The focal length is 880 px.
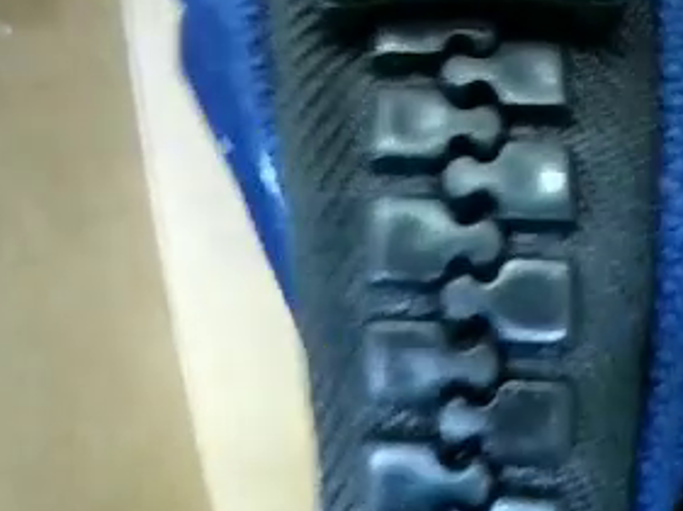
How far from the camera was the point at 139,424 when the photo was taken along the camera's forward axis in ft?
0.630

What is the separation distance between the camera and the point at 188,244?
0.196 meters

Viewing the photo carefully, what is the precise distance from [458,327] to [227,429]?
0.156 m

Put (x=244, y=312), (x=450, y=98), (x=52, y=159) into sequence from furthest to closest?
1. (x=244, y=312)
2. (x=52, y=159)
3. (x=450, y=98)

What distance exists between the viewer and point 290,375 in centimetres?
19.5

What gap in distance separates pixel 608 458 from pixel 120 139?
149 mm

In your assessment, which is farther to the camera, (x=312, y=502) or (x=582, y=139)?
(x=312, y=502)

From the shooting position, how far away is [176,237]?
0.196 metres

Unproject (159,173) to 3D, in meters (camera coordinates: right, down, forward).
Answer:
(-0.040, -0.019, 0.194)

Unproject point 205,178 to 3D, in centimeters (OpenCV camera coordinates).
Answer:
(-2.9, -1.7, 19.0)

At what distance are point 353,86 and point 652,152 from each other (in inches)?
0.84

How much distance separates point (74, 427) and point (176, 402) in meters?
0.034

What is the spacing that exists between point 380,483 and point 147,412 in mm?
143

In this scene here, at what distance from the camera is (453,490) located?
0.060 metres

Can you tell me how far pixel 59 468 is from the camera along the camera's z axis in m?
0.169

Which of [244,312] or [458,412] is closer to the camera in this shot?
[458,412]

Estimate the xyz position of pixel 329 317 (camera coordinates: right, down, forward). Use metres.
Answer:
(-0.001, 0.004, 0.060)

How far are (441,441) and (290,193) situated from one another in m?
0.020

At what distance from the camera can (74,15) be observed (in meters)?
0.173

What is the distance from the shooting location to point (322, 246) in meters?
0.060

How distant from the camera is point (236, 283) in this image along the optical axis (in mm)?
193

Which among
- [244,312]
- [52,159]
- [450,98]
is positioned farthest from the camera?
[244,312]
